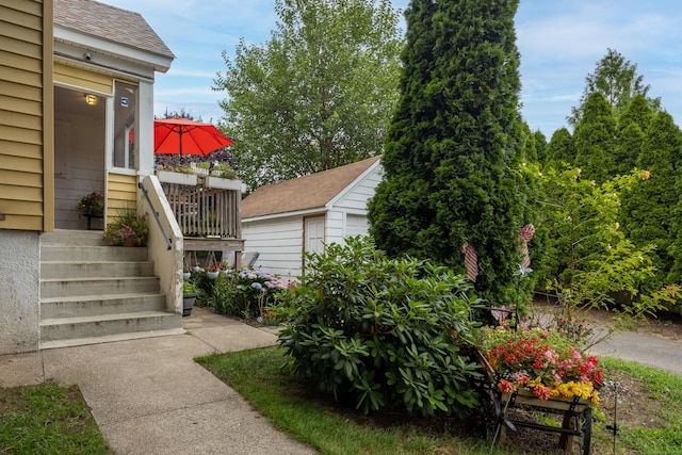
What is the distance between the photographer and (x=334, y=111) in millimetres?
16625

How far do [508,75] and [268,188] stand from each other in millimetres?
11475

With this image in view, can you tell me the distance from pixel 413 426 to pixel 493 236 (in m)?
2.30

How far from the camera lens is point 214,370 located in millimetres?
3525

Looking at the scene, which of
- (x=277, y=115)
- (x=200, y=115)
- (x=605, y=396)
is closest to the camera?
(x=605, y=396)

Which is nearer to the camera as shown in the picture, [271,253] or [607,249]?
[607,249]

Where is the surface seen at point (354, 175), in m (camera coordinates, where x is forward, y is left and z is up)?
(10.31, -0.34, 1.33)

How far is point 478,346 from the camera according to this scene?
289cm

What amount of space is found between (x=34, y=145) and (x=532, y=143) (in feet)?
19.2

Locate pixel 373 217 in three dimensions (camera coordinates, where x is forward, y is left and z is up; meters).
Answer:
(4.95, -0.40, 0.12)

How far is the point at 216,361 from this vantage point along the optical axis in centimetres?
375

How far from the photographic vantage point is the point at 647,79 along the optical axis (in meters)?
22.8

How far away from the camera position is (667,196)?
344 inches

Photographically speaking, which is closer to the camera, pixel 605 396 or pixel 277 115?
pixel 605 396

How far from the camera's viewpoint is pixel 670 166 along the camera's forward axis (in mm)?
8750

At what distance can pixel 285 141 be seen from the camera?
17500 mm

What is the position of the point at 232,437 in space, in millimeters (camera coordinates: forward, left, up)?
(2377, 637, -1236)

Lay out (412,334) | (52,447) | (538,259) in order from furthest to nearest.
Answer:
(538,259) > (412,334) > (52,447)

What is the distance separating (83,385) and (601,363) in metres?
4.91

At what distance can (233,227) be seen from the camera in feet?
25.7

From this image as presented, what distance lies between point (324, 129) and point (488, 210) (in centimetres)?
1366

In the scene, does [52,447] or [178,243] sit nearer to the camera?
[52,447]

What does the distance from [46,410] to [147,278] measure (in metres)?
3.02
